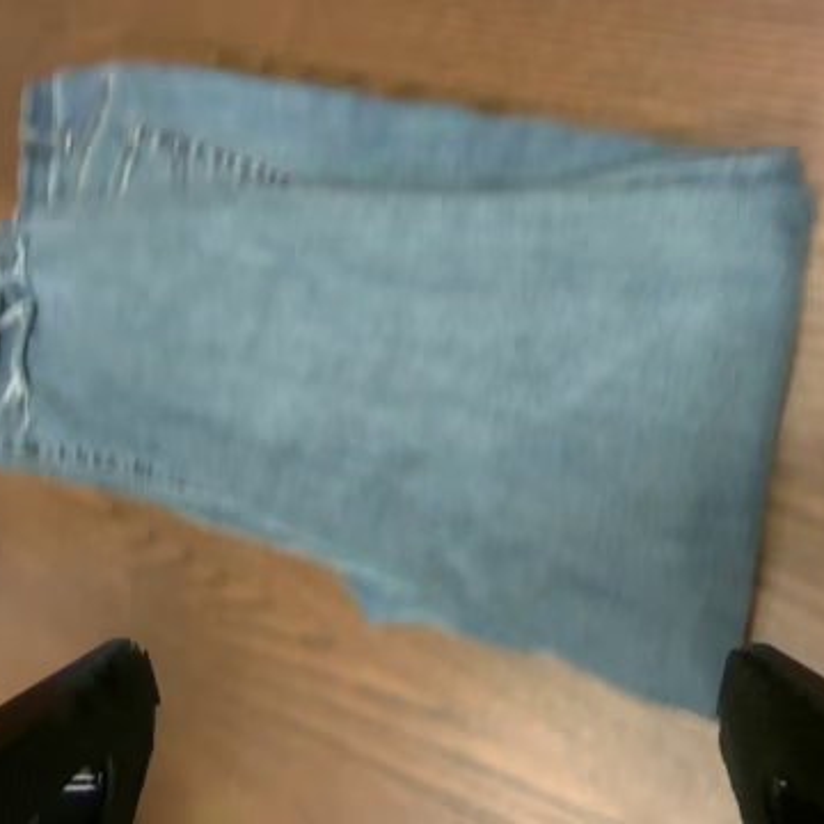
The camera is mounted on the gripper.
Operator: What's the remaining forward stroke to the denim @ x=383, y=328 in cm? A rough figure will do.
Robot: 28 centimeters
Operator: sideways offset the denim @ x=383, y=328 vs gripper
(Unit: cm) A rough figure will do.
Robot: left 3 centimeters
